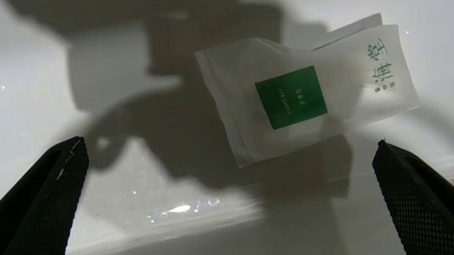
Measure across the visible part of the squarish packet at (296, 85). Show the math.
Actual span ≈ 8.9 cm
Opposite edges: (218, 109), (403, 55)
Apparent span = √((403 - 218)² + (109 - 55)²) = 193 px
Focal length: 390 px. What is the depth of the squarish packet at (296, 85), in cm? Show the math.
Depth = focal length · actual span / apparent span = 390 · 8.9 / 193 = 18.0 cm
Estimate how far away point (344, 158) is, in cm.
21.9
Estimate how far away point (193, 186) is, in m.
0.22
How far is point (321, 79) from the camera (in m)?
0.18
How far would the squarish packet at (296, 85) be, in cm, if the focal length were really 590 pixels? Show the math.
Depth = focal length · actual span / apparent span = 590 · 8.9 / 193 = 27.2 cm
